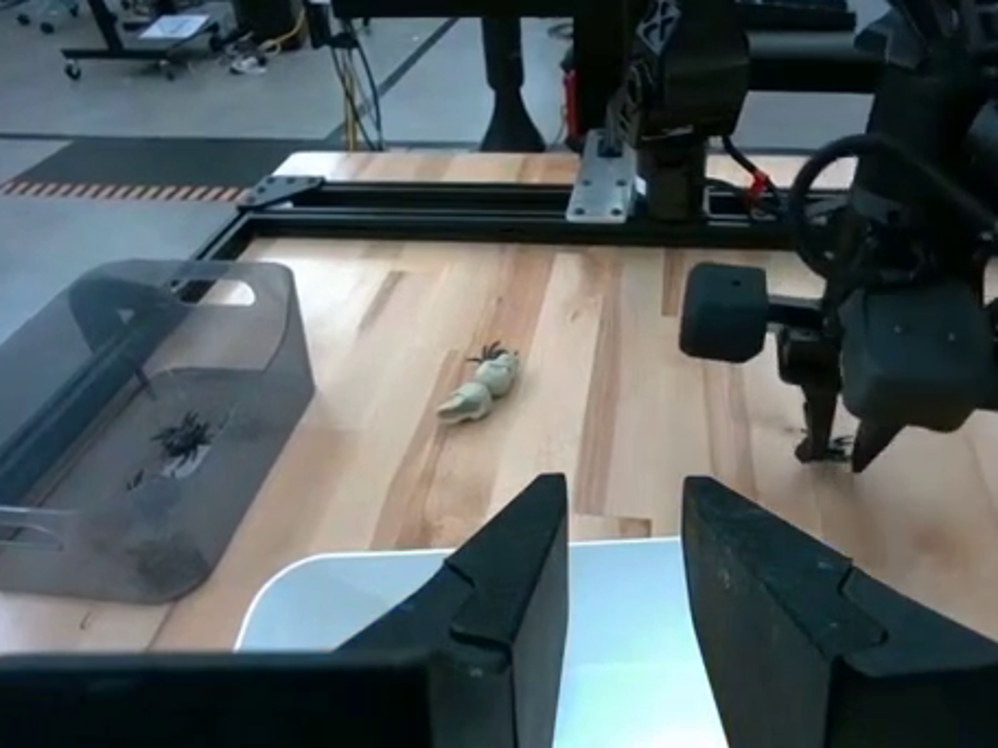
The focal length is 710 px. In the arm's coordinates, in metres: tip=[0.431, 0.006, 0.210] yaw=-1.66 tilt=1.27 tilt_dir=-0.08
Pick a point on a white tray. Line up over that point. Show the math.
White tray: at (622, 620)
Spot straight below the gripper: below the image
Gap right in the image ≈ 0.009 m
Gap up in the image ≈ 0.095 m
Image right, in the arm's axes = (cos(yaw), sin(yaw)) = (cos(-1.66), sin(-1.66)) = (-0.089, -0.996)
Image up, in the arm's axes = (-sin(yaw), cos(yaw)) = (0.996, -0.089)
Move = gap right × image right + gap up × image up = 0.009 × (-0.089, -0.996) + 0.095 × (0.996, -0.089) = (0.094, -0.017) m
Goal = tip + move = (0.431, 0.006) + (0.094, -0.017) = (0.525, -0.011) m
Length of the move = √(0.094² + (-0.017)²) = 0.096 m
Lined up before the move (within 0.02 m)? 0.096 ≥ 0.02, so no
